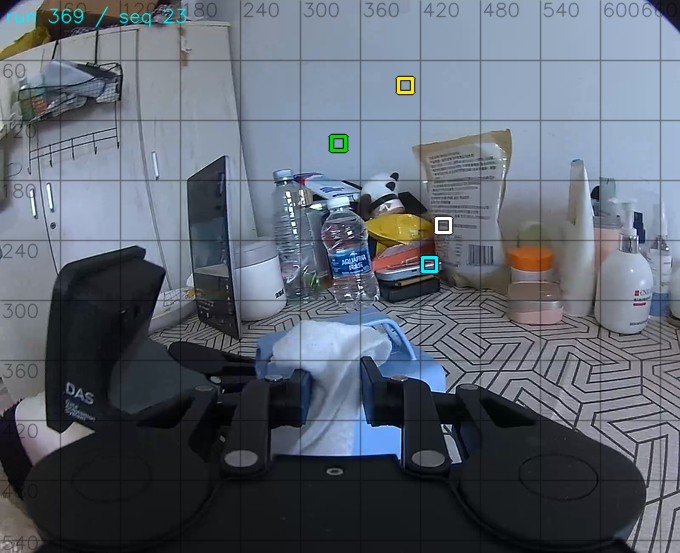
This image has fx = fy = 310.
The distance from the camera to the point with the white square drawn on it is 448 millimetres.
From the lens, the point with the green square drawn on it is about 714 millimetres away.
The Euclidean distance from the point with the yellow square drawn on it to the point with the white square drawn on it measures 331 millimetres.
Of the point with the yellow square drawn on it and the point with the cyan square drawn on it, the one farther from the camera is the point with the yellow square drawn on it.
